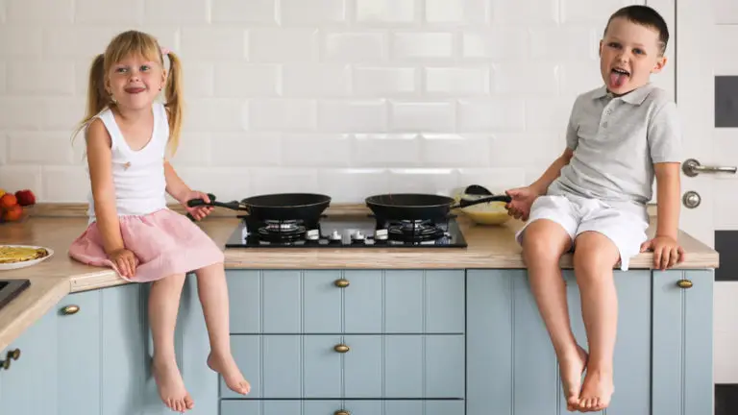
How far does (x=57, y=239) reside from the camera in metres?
2.62

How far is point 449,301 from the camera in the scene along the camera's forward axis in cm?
245

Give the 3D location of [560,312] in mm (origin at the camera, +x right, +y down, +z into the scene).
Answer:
(484, 266, 2289)

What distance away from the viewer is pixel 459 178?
3.06 meters

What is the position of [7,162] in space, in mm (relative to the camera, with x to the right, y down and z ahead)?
(-1218, -150, 3053)

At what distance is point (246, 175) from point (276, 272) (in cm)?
68

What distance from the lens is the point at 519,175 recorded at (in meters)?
3.06

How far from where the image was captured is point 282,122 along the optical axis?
3.04 m

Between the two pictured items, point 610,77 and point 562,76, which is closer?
point 610,77

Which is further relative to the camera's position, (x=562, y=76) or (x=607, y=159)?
(x=562, y=76)

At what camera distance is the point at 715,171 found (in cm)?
301

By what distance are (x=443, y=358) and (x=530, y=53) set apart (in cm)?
112

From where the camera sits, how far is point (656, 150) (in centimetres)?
240

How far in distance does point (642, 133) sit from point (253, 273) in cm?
111

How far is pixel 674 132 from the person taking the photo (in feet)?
7.84

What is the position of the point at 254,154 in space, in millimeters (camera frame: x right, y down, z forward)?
(-386, -179, 3051)

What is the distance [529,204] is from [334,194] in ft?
2.28

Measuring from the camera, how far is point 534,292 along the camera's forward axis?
2314mm

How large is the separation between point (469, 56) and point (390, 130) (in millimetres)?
357

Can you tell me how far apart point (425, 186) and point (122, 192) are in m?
1.09
